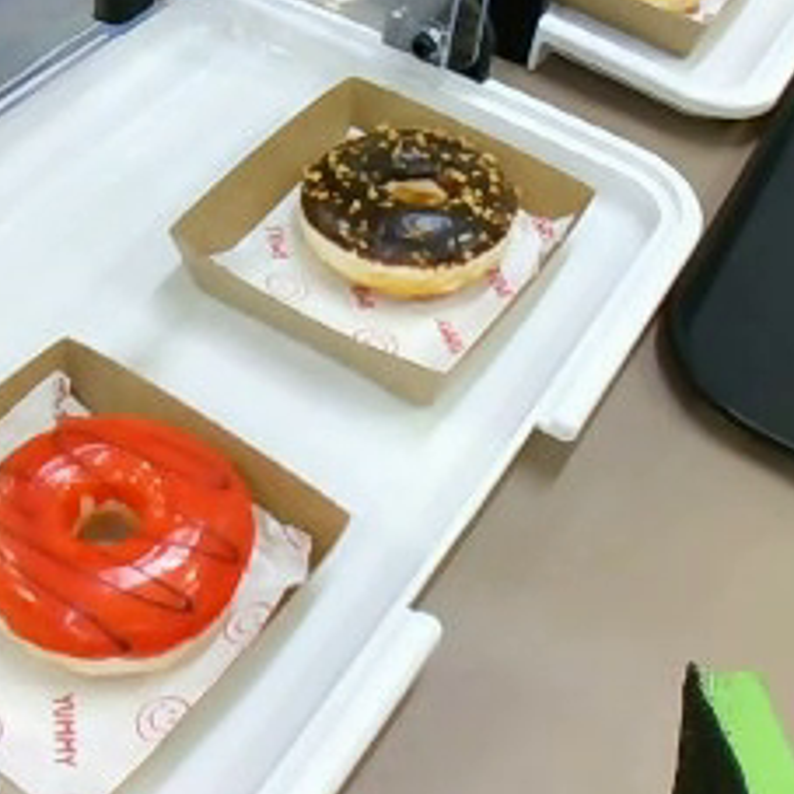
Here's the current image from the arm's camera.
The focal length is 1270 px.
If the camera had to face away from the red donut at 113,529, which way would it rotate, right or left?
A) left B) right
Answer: B
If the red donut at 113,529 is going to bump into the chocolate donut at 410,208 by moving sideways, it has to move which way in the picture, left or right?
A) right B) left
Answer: A
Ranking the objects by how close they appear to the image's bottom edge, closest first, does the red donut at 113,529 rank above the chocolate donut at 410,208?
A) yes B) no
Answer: A
